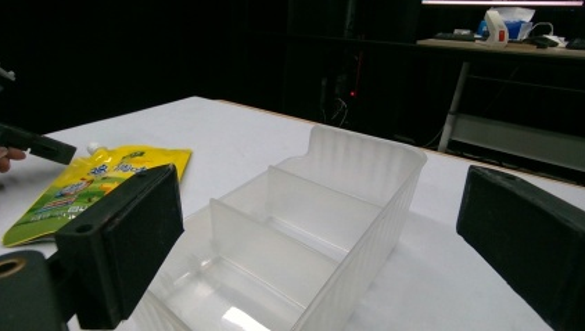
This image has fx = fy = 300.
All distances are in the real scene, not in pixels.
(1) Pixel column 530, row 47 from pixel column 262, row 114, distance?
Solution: 0.98m
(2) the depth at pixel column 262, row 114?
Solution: 0.63m
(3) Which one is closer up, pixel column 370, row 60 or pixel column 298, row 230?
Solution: Pixel column 298, row 230
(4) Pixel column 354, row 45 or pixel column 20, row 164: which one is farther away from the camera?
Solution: Pixel column 354, row 45
